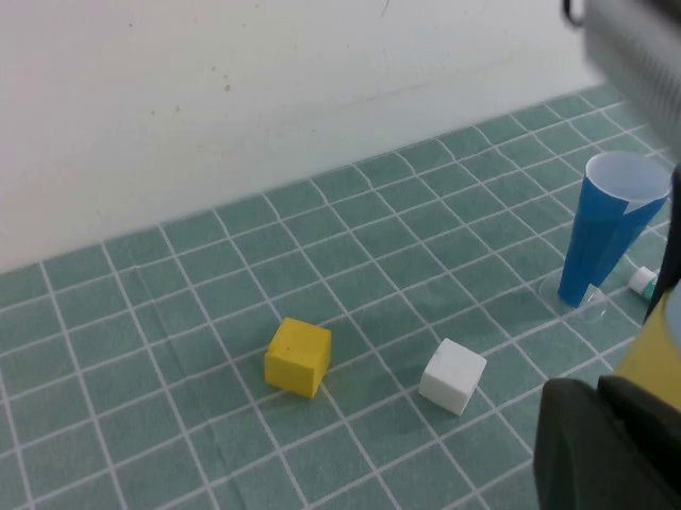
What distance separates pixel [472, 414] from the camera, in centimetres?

Roughly 44.6 cm from the viewpoint.

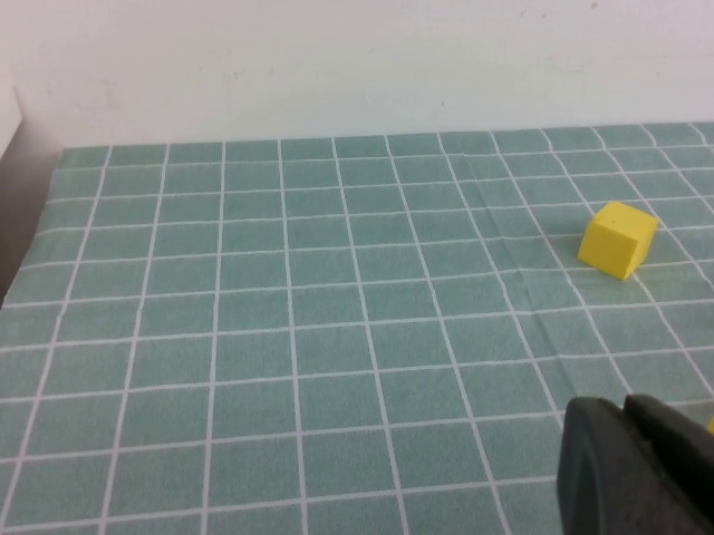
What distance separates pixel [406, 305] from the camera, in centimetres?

Roughly 45.1 cm from the viewpoint.

